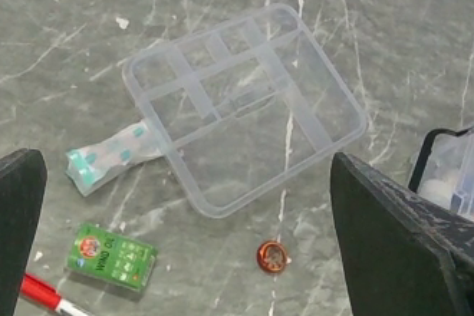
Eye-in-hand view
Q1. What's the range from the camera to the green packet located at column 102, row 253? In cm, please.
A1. The green packet located at column 102, row 253 is at a depth of 40.9 centimetres.

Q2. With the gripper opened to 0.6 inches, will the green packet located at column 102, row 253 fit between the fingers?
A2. No.

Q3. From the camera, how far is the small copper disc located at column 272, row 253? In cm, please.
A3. The small copper disc located at column 272, row 253 sits 47.3 centimetres from the camera.

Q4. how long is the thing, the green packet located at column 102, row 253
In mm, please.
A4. Judging from the image, the green packet located at column 102, row 253 is about 59 millimetres long.

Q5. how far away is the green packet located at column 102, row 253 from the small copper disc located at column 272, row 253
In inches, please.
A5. The small copper disc located at column 272, row 253 and the green packet located at column 102, row 253 are 5.8 inches apart.

